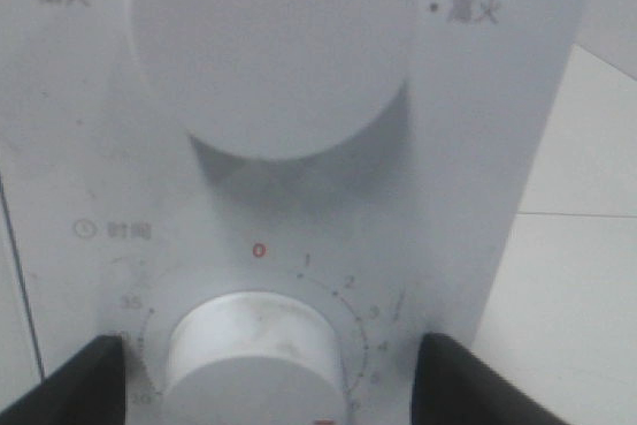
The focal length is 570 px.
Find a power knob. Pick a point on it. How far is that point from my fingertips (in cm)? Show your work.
Where the fingertips would meet: pixel (270, 374), depth ≈ 12.0 cm
Power knob: pixel (269, 62), depth ≈ 7.9 cm
Forward = object depth - fingertip depth = 7.9 - 12.0 = -4.1 cm
Right of the fingertips ≈ 0.0 cm
Down from the fingertips ≈ -5.4 cm
Total distance = √(forward² + right² + down²) = √((-4.1)² + 0.0² + (-5.4)²) = 6.8 cm
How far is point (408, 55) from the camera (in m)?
0.079
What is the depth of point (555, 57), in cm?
9.5
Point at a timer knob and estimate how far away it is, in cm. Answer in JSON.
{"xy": [254, 367], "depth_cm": 10.5}
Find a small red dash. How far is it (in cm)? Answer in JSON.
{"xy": [323, 423], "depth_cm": 11.3}
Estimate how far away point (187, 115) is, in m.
0.083
